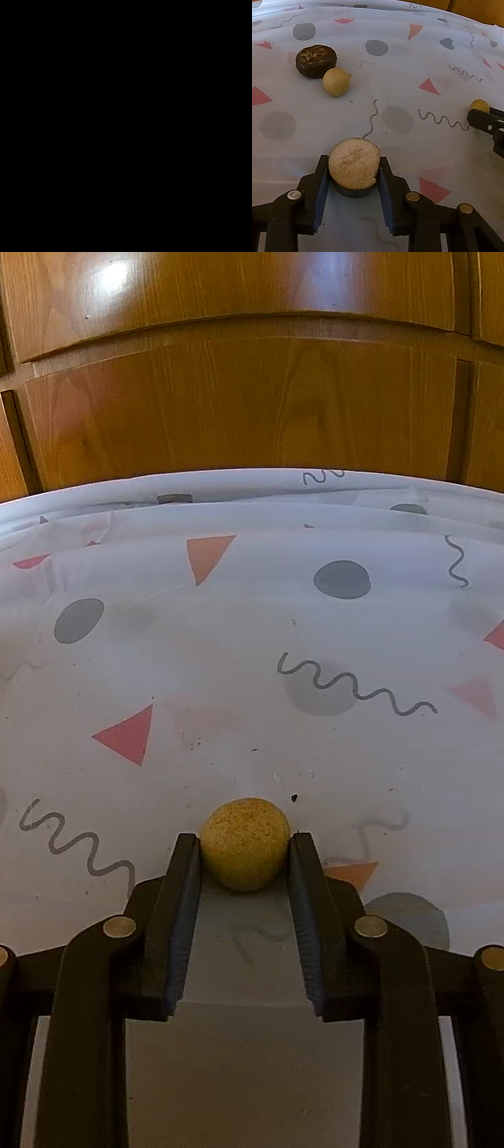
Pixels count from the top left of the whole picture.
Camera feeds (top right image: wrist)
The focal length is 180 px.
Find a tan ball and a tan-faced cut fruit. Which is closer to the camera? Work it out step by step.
Tan ball: pixel (335, 82), depth ≈ 15.6 cm
Tan-faced cut fruit: pixel (354, 164), depth ≈ 10.1 cm
Compare the depths: 10.1 < 15.6
Closer: tan-faced cut fruit
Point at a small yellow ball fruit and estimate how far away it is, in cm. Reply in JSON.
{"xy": [480, 105], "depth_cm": 15.9}
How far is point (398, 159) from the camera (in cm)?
12.9
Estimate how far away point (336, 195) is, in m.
0.11
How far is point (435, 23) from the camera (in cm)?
31.4
